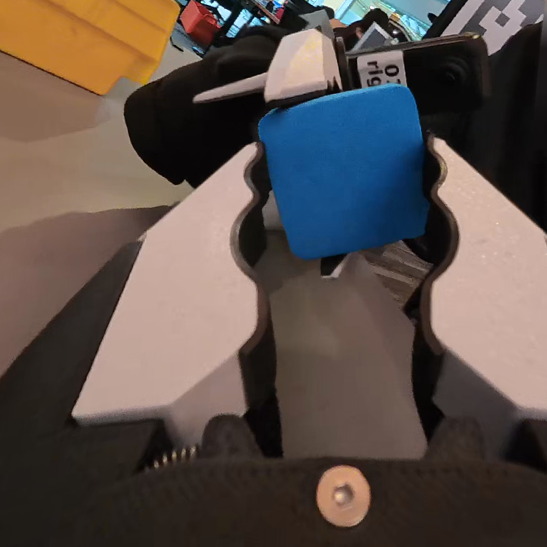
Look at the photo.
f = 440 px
Any idea how far the surface at (296,66) is from the surface at (166,248), in inches? Answer: 3.1 inches
Which has more distance from the camera: the surface at (297,389) or the surface at (166,248)? Answer: the surface at (297,389)
How far from the camera would you say the surface at (358,229) is, in inches? Answer: 5.4 inches
The surface at (184,117) vs the surface at (296,66), which is nearer the lens? Answer: the surface at (296,66)
Distance of the surface at (270,428) from the lens, in inches? Answer: 9.0 inches
Tell me how far into the scene the surface at (501,261) sits, measured from the camera. Give it in inches. Answer: 3.2 inches
